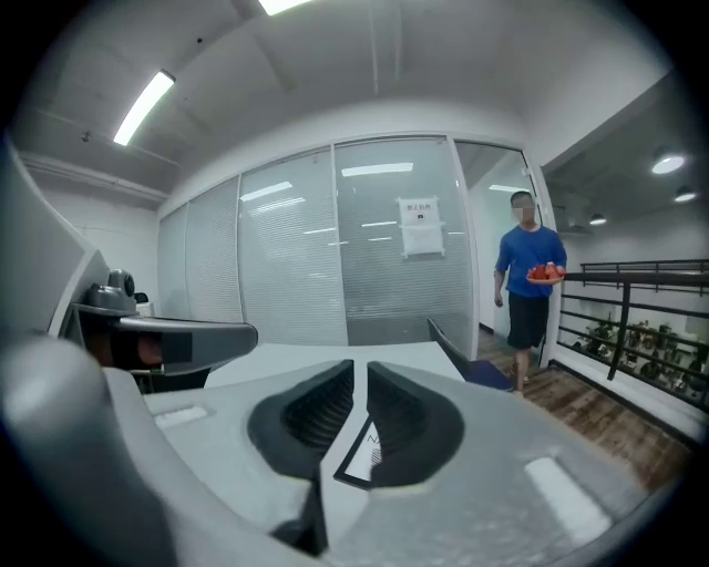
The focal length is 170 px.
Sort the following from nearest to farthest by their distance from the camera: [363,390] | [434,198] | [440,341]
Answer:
1. [363,390]
2. [440,341]
3. [434,198]

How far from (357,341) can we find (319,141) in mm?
2027

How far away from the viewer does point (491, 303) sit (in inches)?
90.48

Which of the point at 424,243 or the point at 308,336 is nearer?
the point at 424,243

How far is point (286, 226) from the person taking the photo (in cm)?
151.1

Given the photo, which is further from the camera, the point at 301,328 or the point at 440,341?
the point at 301,328

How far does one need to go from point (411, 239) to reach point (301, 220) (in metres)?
1.00

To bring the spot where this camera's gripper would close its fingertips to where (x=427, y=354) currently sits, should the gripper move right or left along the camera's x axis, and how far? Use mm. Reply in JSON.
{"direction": "right", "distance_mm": 319}

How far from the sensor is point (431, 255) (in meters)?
1.34

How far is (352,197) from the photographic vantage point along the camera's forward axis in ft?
4.63

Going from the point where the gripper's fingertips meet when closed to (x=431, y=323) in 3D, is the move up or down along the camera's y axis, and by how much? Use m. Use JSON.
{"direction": "down", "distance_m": 0.224}

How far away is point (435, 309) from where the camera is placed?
4.450ft

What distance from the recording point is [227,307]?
1667 mm

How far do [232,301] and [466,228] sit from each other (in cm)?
251.3

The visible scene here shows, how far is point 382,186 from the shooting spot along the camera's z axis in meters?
1.37

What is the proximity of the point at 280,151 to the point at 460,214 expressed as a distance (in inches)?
76.68

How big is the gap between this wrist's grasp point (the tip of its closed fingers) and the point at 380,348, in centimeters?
77.3

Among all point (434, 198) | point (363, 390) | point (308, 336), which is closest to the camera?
point (363, 390)

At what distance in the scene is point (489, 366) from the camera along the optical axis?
953mm

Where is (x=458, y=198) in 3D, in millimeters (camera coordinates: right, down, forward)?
(900, -718, 1289)

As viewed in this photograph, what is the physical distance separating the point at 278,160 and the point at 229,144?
1.05 meters

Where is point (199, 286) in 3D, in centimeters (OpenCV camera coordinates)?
(-207.7, 9.5, 174.4)

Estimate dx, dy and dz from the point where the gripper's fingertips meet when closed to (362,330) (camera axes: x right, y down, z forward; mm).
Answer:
(56, 403, 1341)

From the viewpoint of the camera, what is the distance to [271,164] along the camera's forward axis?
1.52 metres

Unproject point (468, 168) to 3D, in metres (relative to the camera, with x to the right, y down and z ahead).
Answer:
(1.109, -1.105, 1.326)

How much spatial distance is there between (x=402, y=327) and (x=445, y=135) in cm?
191.0
